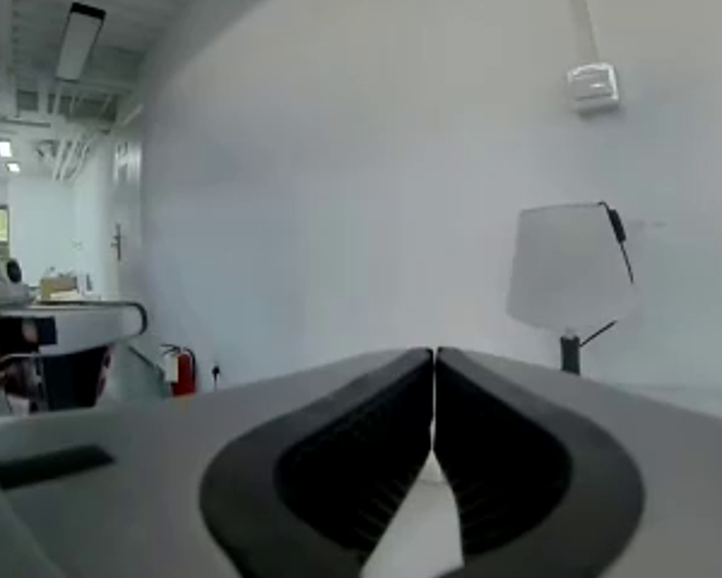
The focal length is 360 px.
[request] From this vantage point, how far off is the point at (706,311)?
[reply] Around 48.0 cm.
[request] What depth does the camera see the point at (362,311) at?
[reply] Roughly 110.2 cm from the viewpoint.
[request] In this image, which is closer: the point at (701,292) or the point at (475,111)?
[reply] The point at (701,292), by the look of it.
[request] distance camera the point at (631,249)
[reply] Estimated at 55.3 cm.
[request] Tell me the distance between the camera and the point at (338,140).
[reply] Close to 106.4 cm.
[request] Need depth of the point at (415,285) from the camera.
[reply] Roughly 93.9 cm.
